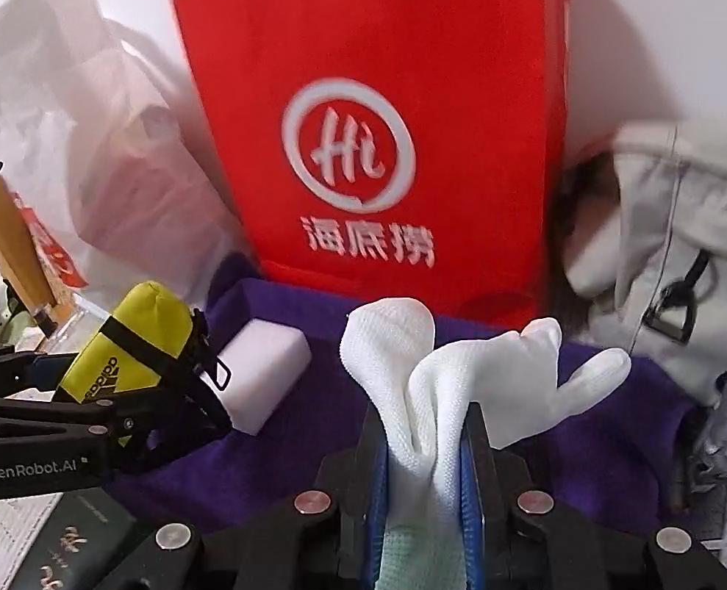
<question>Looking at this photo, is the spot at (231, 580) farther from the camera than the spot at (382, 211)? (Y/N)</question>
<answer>N</answer>
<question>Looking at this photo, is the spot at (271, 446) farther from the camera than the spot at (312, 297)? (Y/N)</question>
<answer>N</answer>
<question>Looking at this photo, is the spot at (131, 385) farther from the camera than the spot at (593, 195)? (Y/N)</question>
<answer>N</answer>
